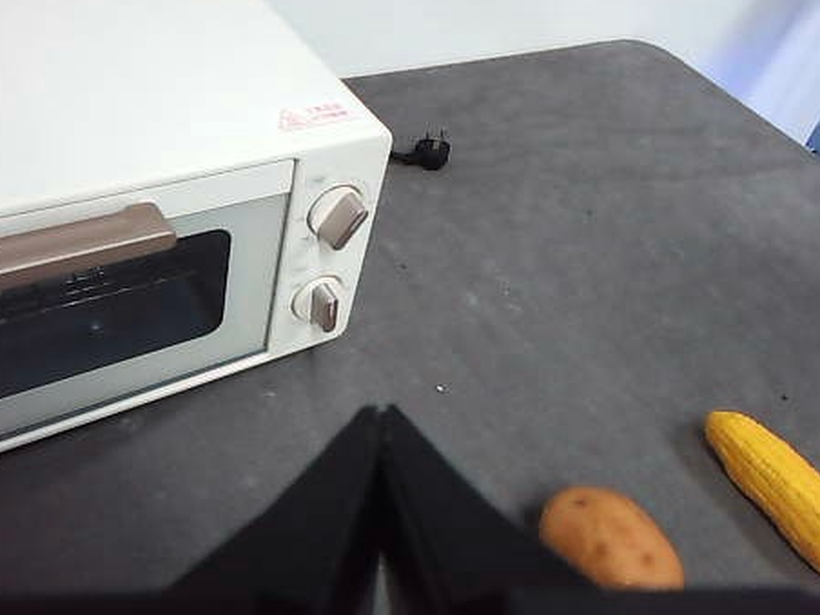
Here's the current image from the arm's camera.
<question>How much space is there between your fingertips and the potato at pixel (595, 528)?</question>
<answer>401 millimeters</answer>
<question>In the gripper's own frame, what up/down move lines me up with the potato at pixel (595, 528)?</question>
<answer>down by 241 millimeters</answer>
